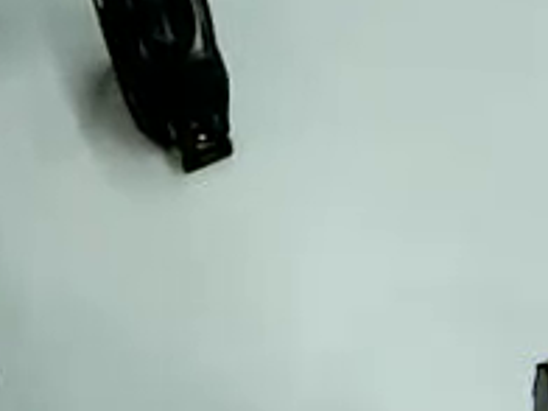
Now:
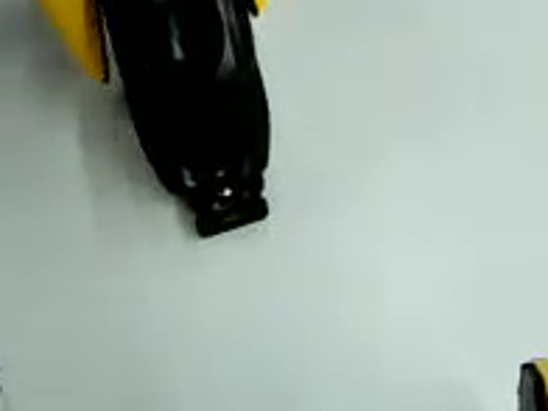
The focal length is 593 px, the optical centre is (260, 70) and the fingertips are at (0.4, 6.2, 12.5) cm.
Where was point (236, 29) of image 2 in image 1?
[202, 19]
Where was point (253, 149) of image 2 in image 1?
[219, 107]
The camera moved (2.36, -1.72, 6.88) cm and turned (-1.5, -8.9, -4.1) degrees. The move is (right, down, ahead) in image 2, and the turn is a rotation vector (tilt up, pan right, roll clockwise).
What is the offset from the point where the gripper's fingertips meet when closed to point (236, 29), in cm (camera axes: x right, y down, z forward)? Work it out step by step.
Match in image 1: (202, 19)
Lens distortion: small
Without the rotation = (202, 19) rotated by (1.5, 8.9, 4.1) degrees = (299, 3)
Shift in x = 299 - 236 = 63 px
Pixels from centre = 299 - 260 = 39 px
Depth = (focal length * move right - pixels from centre * move ahead) / shift = (593 * 2.36 - 39 * 6.88) / 63 = (1399.48 - 268.32) / 63 = 1131.16 / 63 = 18.0 cm
Right of the camera = (x - centre x) * depth / focal length = (236 - 260) * 18.0 / 593 = -0.7 cm
Down from the camera = (y - centre y) * depth / focal length = (29 - 70) * 18.0 / 593 = -1.2 cm
Offset = (right, down, depth) - fingertips = (-0.7, -1.2, 18.0) - (0.4, 6.2, 12.5) = (-1.1, -7.4, 5.5) cm
Would the fingertips close on that exact spot? no
